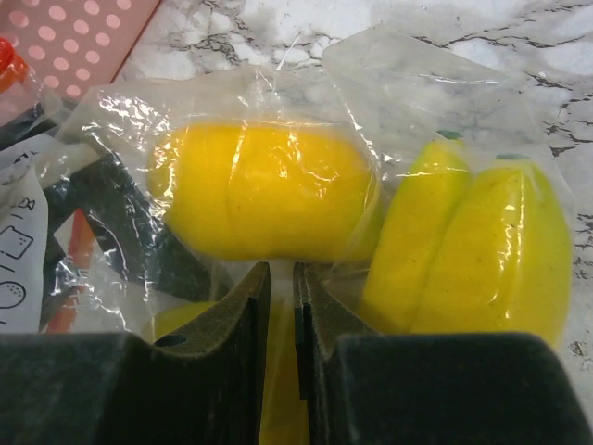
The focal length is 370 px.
Which is the more faraway one, the spot at column 313, row 141 or the spot at column 174, row 398?
spot at column 313, row 141
whats closer to the camera the spot at column 128, row 217 or the spot at column 260, row 65
spot at column 128, row 217
Check whether the spot at column 274, row 221 lies at a greater depth than the spot at column 98, row 365.
Yes.
From where this photo was taken, how far away is the spot at column 156, row 35, in centimetres? A rough figure will do. Digits only.
27
Compute the norm of the vector from the spot at column 274, row 221 to the spot at column 98, row 365. In centimetres, please. A rough figure will do. Digits only.
10
